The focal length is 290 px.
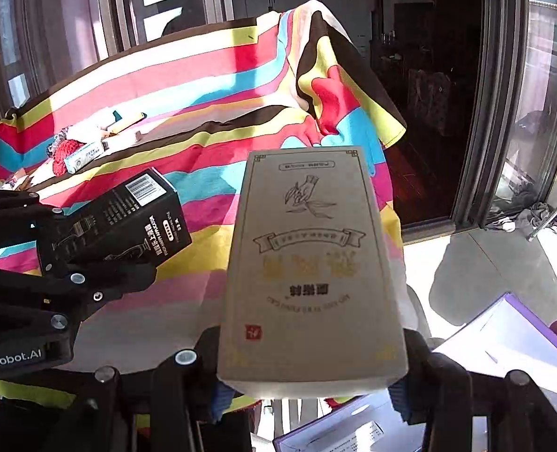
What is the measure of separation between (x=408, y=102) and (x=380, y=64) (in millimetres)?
1229

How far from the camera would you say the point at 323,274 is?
0.077 m

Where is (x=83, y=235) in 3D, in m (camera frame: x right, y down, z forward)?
(-0.090, 0.004, 0.111)

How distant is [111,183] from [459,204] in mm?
1167

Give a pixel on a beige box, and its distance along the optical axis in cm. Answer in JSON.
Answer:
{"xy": [313, 258], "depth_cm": 8.0}

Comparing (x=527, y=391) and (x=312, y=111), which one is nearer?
(x=527, y=391)

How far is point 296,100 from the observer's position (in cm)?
42.8

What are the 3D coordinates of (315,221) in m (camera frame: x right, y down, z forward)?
(0.011, -0.001, 0.087)

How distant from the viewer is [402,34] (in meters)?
2.605

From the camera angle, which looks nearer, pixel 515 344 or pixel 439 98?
pixel 515 344

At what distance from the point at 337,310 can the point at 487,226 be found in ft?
4.329

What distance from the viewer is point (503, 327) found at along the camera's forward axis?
24.8cm

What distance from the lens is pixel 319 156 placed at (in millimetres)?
104

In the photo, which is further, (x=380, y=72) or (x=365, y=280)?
(x=380, y=72)

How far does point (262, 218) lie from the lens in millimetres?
91

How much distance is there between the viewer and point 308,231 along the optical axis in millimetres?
86

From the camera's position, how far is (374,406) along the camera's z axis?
26.5cm

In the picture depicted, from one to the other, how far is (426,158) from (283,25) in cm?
141.1
